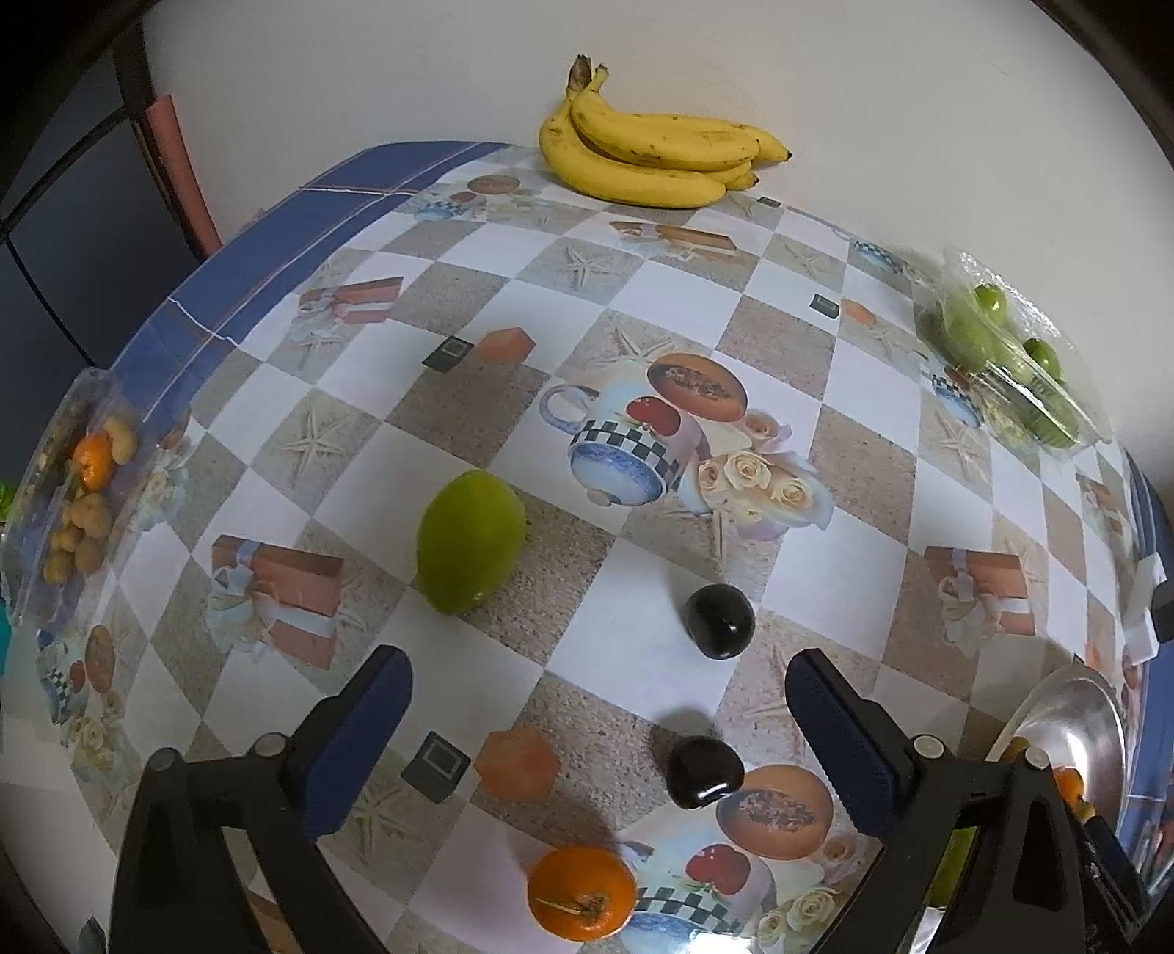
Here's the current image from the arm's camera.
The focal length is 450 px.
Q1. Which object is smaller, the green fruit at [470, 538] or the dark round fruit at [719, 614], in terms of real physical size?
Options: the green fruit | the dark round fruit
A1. the dark round fruit

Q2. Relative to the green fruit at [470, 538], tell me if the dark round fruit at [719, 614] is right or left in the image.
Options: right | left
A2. right

